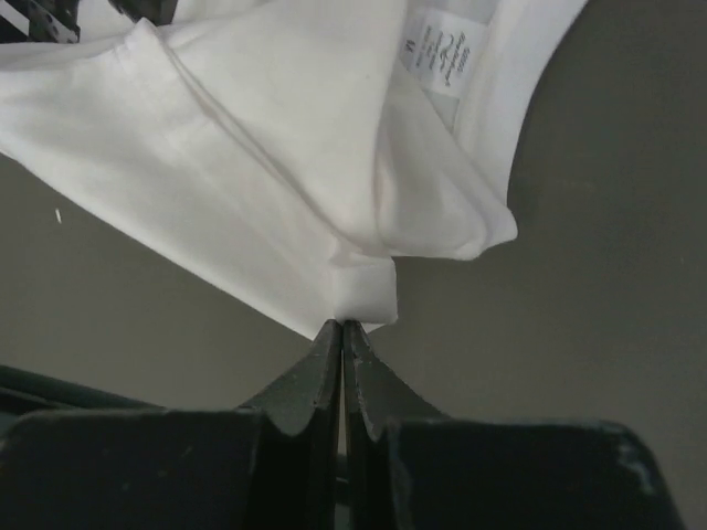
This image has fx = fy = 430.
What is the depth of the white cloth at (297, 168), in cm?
18.1
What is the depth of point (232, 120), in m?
0.178
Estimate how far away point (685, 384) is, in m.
0.210
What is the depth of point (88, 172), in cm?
17.4
